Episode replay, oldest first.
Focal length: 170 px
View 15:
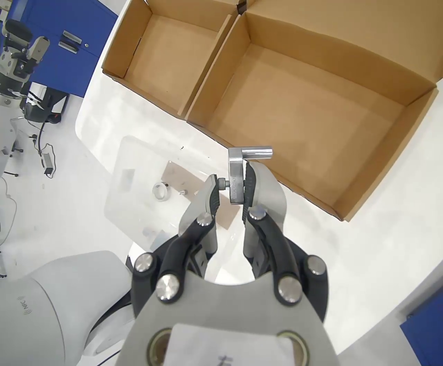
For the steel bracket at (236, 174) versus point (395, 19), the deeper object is point (395, 19).
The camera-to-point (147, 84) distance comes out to 44.0 cm.
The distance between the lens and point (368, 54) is 22.0 cm.
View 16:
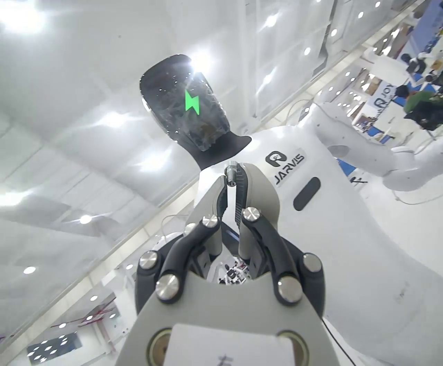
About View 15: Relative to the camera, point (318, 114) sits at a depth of 29.5 cm.
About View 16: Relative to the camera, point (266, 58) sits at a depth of 418.5 cm.
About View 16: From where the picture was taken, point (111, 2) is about 226.8 cm away.
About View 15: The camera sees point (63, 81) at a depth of 92.2 cm.
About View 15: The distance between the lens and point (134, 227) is 36.9 cm.
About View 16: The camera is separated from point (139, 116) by 366.1 cm.
